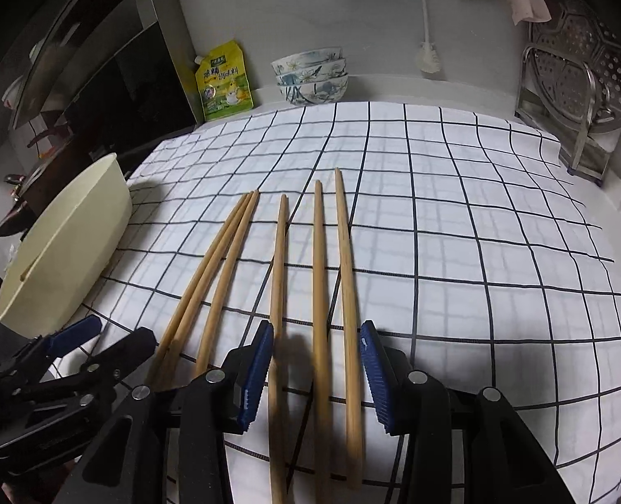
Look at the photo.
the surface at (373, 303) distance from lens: 14.0 centimeters.
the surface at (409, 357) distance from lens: 11.4 centimeters.
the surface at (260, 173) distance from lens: 26.0 centimeters.
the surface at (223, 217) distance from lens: 22.1 centimeters.
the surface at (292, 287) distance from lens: 15.7 centimeters.
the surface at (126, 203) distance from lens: 24.9 centimeters.
